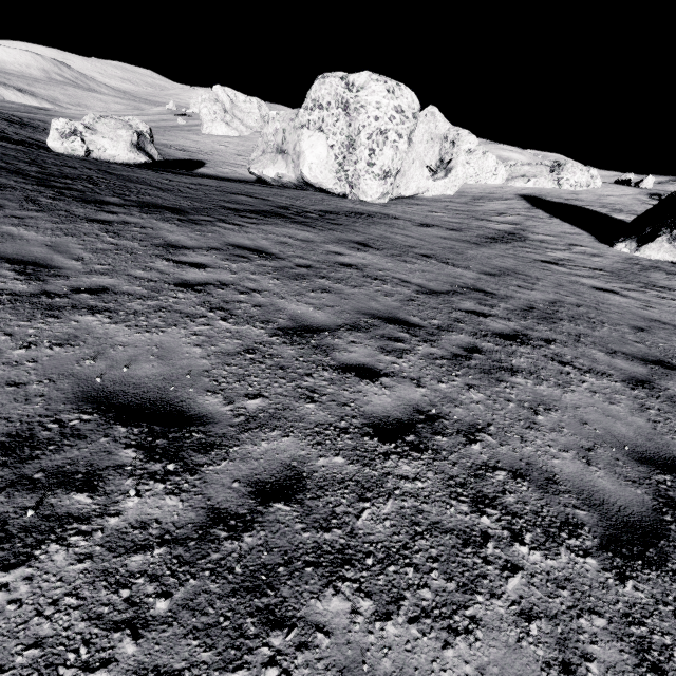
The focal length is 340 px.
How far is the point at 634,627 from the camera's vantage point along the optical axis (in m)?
2.24

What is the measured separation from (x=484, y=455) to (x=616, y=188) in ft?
152

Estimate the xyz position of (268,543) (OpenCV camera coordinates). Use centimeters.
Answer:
(-46, 136, 224)

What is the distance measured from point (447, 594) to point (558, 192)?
41.0 metres

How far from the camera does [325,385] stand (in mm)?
3914

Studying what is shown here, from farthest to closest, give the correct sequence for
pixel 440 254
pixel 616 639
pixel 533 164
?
pixel 533 164, pixel 440 254, pixel 616 639

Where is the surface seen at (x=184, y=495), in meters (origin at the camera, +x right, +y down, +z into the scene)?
(-1.09, 1.12, 2.40)

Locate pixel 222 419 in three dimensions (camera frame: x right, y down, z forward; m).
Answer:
(-1.07, 0.75, 3.11)

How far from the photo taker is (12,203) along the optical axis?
301 inches

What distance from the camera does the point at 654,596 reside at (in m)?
2.46

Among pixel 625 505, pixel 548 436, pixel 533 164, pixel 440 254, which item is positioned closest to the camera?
pixel 625 505

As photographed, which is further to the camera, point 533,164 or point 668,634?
point 533,164

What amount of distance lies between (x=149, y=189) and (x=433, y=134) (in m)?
36.9

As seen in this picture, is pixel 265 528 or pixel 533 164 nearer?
pixel 265 528

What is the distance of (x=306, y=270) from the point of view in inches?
295

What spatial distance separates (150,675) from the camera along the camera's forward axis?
160 centimetres

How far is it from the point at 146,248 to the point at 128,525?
597 cm

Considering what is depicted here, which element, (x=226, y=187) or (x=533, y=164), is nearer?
(x=226, y=187)

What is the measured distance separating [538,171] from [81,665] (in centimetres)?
4616

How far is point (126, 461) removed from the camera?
2.55 m

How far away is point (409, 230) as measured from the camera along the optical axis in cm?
1550

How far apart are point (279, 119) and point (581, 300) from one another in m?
24.8

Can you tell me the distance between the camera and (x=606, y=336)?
25.4 feet
